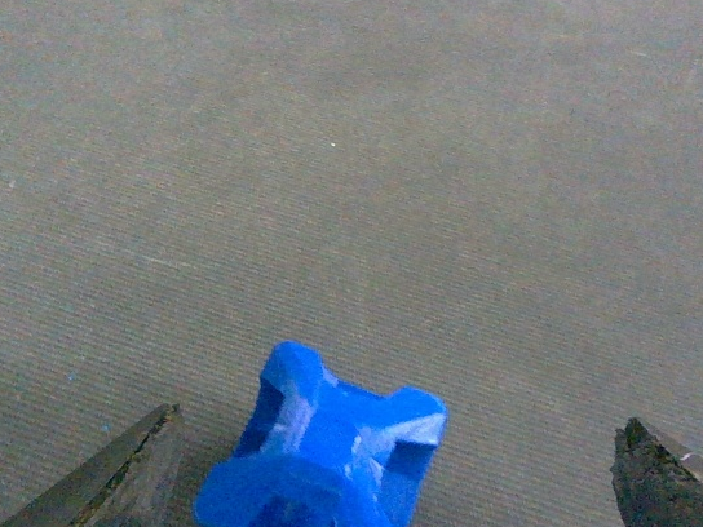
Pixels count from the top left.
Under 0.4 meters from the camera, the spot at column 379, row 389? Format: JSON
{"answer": true}

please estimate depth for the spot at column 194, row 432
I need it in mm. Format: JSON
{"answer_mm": 194}

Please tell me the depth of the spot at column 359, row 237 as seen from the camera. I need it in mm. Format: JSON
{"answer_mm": 253}

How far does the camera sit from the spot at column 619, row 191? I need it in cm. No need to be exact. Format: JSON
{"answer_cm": 29}

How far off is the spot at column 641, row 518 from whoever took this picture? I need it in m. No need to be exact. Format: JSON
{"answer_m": 0.09}

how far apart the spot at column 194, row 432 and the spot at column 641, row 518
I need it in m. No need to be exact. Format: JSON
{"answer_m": 0.15}

